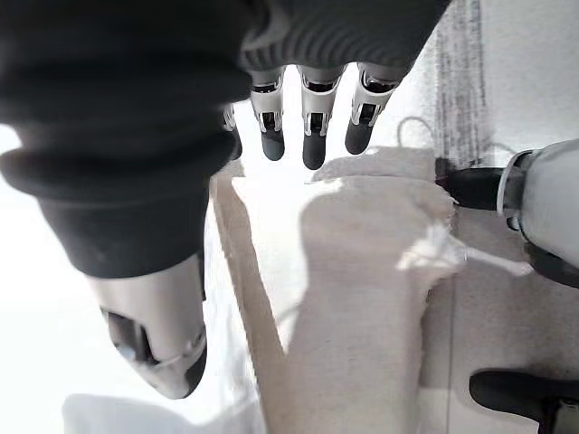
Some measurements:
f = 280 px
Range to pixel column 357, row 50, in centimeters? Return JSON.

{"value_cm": 8.4}

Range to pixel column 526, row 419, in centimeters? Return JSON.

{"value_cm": 53.2}

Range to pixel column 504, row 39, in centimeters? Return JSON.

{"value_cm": 49.0}

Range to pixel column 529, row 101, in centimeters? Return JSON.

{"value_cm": 49.7}

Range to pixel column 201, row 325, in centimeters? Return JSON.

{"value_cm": 8.3}

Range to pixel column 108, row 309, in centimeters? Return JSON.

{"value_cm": 7.0}

